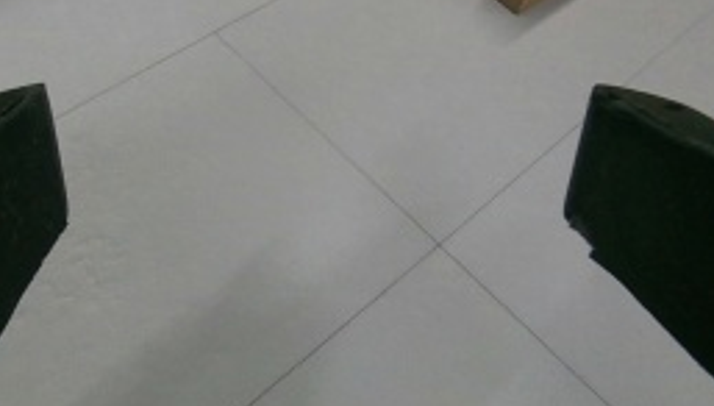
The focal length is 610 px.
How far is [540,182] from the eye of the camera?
0.17m

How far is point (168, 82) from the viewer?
166 millimetres

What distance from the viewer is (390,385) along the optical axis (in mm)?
133

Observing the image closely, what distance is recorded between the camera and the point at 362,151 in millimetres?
164

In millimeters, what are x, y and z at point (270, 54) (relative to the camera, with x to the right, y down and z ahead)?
(-26, -45, 178)

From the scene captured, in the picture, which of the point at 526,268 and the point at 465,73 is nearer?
the point at 526,268

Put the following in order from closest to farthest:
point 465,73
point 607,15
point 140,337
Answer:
point 140,337
point 465,73
point 607,15

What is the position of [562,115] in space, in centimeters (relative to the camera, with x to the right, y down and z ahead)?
(5.8, -2.5, 18.1)

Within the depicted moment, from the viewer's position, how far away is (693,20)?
0.690ft

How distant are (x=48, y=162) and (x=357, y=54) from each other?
113 mm

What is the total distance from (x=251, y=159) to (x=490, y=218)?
6.3cm

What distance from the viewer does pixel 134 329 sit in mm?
130

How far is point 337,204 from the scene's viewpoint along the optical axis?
15.5 cm

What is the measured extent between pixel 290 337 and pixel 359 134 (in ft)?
0.20

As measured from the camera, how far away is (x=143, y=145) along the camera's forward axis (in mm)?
154

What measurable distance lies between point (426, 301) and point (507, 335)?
19mm

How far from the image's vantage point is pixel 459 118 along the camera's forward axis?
0.573ft

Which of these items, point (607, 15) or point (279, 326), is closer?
point (279, 326)

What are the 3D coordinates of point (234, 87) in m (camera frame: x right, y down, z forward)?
(-0.035, -0.033, 0.169)

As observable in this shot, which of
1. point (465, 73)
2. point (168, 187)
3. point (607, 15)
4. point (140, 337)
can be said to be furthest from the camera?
point (607, 15)

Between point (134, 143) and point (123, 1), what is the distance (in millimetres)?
57

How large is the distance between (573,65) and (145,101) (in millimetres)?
129

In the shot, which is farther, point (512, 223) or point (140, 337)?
point (512, 223)
